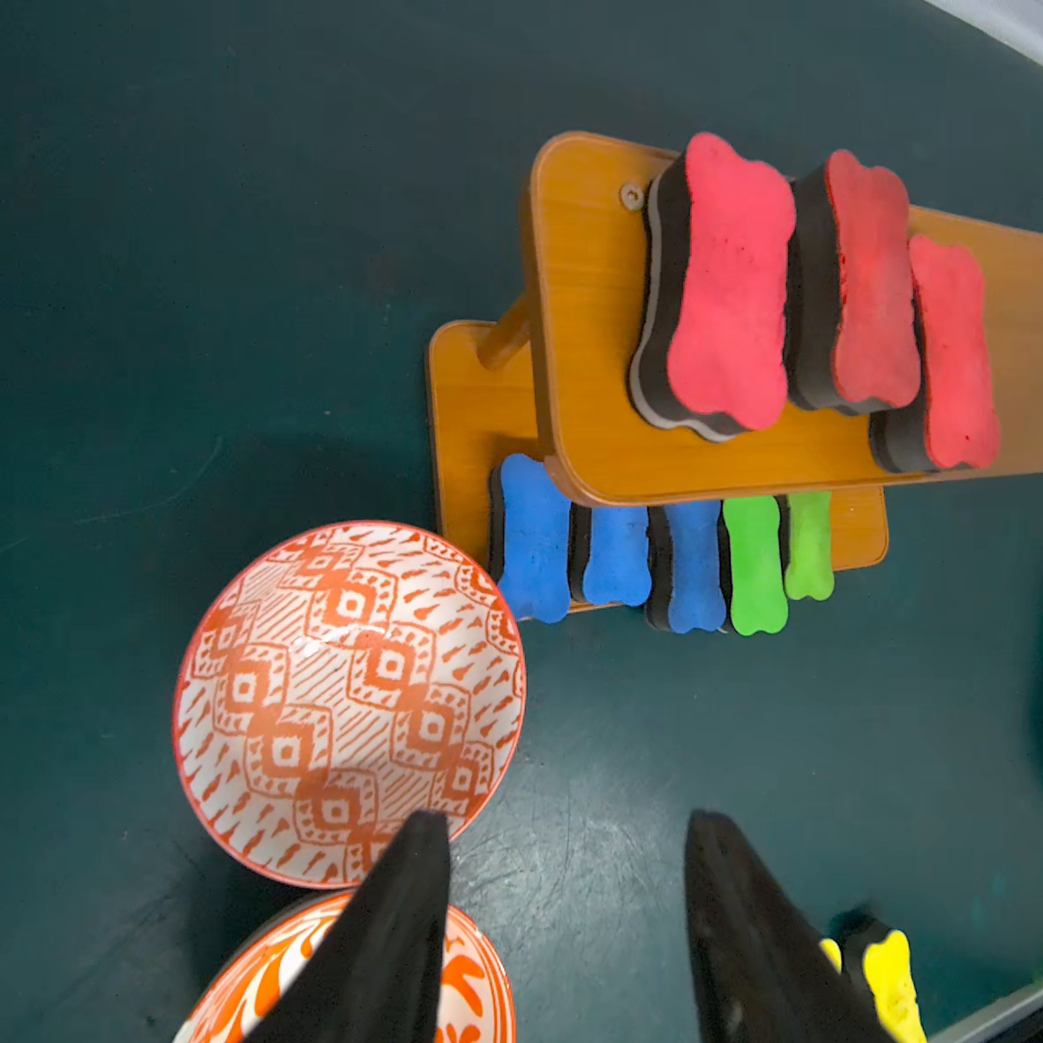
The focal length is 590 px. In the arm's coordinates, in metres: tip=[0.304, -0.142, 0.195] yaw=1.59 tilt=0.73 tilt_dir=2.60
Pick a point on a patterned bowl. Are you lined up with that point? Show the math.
Patterned bowl: at (352, 678)
Going straight down, the gripper lands at: (395, 693)
Gap right in the image ≈ -0.017 m
Gap up in the image ≈ 0.006 m
Image right, in the arm's axes = (cos(yaw), sin(yaw)) = (cos(1.59), sin(1.59)) = (-0.019, 1.000)
Image up, in the arm's axes = (-sin(yaw), cos(yaw)) = (-1.000, -0.019)
Move = gap right × image right + gap up × image up = -0.017 × (-0.019, 1.000) + 0.006 × (-1.000, -0.019) = (-0.006, -0.017) m
New position = tip + move = (0.304, -0.142) + (-0.006, -0.017) = (0.298, -0.159) m
Distance to move = √((-0.006)² + (-0.017)²) = 0.018 m
Lined up (within 0.02 m)? 0.018 < 0.02, so yes
